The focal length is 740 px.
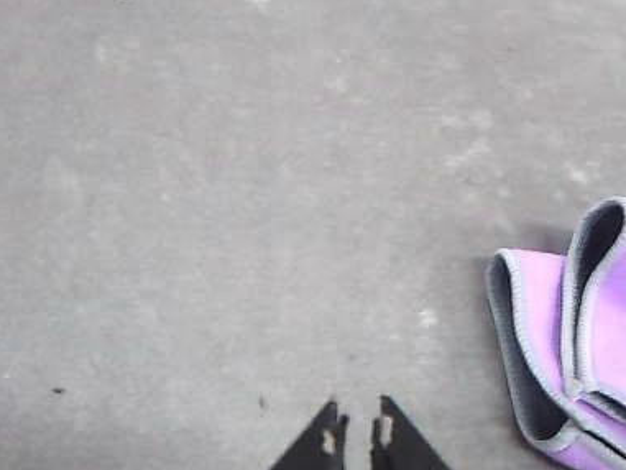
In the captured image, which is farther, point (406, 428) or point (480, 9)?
point (480, 9)

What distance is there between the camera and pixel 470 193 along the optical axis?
0.387 meters

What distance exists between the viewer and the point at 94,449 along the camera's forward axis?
26.6 centimetres

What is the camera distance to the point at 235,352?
300mm

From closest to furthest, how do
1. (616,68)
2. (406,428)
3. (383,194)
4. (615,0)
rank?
(406,428) < (383,194) < (616,68) < (615,0)

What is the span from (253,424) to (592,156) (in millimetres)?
263

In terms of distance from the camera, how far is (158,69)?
1.308ft

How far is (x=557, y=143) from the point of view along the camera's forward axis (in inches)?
16.89

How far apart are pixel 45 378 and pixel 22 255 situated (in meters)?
0.058

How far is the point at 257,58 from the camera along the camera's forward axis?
423mm

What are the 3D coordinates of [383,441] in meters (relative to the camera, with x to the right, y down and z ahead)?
(0.011, 0.031, 0.110)

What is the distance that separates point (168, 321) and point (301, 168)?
0.364 feet

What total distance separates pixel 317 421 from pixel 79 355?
7.68 inches

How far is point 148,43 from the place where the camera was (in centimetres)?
41.1

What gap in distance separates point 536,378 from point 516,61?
0.241 meters

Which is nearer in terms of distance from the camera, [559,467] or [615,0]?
[559,467]

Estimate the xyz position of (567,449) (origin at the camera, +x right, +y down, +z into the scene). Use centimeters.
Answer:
(9.8, 8.2, 28.1)

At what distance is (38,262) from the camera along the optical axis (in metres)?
0.310

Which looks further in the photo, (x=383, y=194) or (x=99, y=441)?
(x=383, y=194)

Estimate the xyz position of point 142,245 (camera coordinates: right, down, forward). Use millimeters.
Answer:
(-73, 5, 325)

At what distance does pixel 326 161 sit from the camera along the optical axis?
1.248 ft

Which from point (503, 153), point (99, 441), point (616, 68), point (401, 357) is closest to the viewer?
point (99, 441)

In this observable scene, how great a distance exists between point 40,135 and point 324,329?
0.526ft
